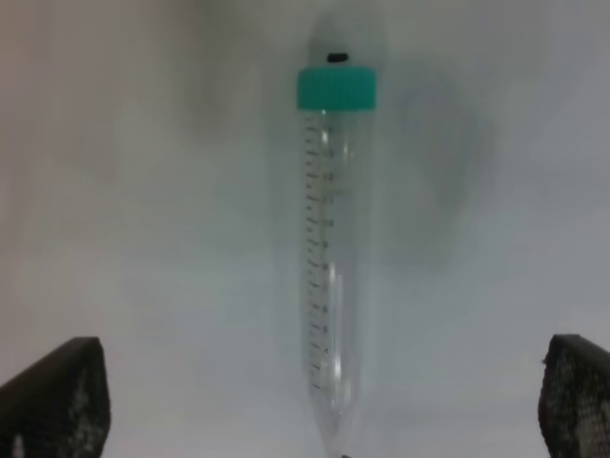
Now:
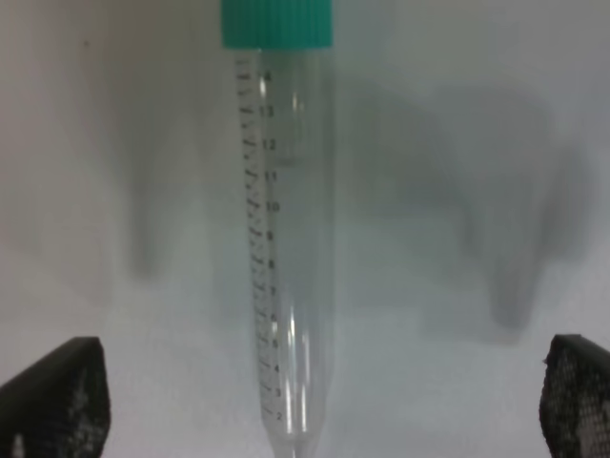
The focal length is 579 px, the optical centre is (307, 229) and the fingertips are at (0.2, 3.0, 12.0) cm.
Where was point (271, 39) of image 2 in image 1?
[333, 103]
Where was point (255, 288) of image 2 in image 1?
[310, 286]
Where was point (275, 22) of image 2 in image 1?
[341, 92]
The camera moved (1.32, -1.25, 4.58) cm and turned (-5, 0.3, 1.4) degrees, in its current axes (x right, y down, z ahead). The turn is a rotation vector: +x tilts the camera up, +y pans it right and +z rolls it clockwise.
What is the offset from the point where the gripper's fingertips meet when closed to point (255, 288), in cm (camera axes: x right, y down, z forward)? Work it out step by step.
Same point in image 1: (310, 286)
Lens distortion: small
Corrected for the turn = (310, 286) rotated by (5, -0.3, -1.4) degrees = (308, 235)
Disparity in x = 308 - 255 = 53 px
Pixels from centre = 308 - 307 = 1 px
Depth = (focal length * move right - pixels from centre * move ahead) / disparity = (579 * 1.32 - 1 * 4.58) / 53 = (764.28 - 4.58) / 53 = 759.7 / 53 = 14.3 cm
Right of the camera = (x - centre x) * depth / focal length = (255 - 307) * 14.3 / 579 = -1.3 cm
Down from the camera = (y - centre y) * depth / focal length = (288 - 229) * 14.3 / 579 = 1.5 cm
Offset = (right, down, depth) - fingertips = (-1.3, 1.5, 14.3) - (0.2, 3.0, 12.0) = (-1.5, -1.5, 2.3) cm
If I closed now, would that point be between the fingertips? no
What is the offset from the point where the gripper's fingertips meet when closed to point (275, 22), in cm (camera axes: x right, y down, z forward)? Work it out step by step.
Same point in image 1: (341, 92)
Lens distortion: small
Corrected for the turn = (341, 92) rotated by (5, -0.3, -1.4) degrees = (335, 37)
Disparity in x = 335 - 275 = 60 px
Pixels from centre = 335 - 307 = 28 px
Depth = (focal length * move right - pixels from centre * move ahead) / disparity = (579 * 1.32 - 28 * 4.58) / 60 = (764.28 - 128.24) / 60 = 636.04 / 60 = 10.6 cm
Right of the camera = (x - centre x) * depth / focal length = (275 - 307) * 10.6 / 579 = -0.6 cm
Down from the camera = (y - centre y) * depth / focal length = (22 - 229) * 10.6 / 579 = -3.8 cm
Offset = (right, down, depth) - fingertips = (-0.6, -3.8, 10.6) - (0.2, 3.0, 12.0) = (-0.8, -6.8, -1.4) cm
If I closed now, would that point be between the fingertips? no
